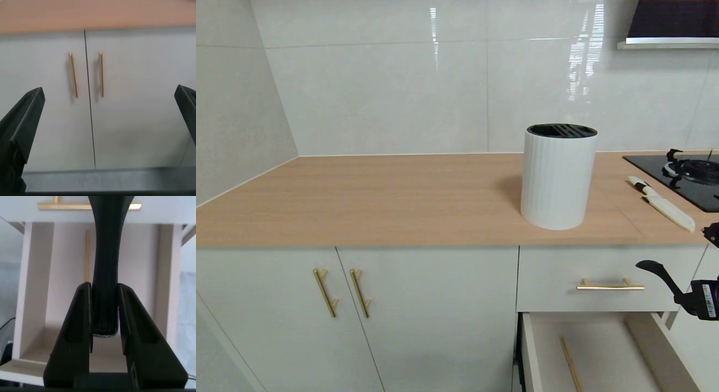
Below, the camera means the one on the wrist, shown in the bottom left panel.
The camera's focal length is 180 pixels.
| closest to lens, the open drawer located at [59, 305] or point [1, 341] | open drawer located at [59, 305] |
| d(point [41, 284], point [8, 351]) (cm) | 36.7 |
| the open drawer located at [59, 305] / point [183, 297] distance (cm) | 60.0 |
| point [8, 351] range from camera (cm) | 68.2 |
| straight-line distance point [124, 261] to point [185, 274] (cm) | 46.4 |
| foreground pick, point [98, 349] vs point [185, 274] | point [98, 349] |
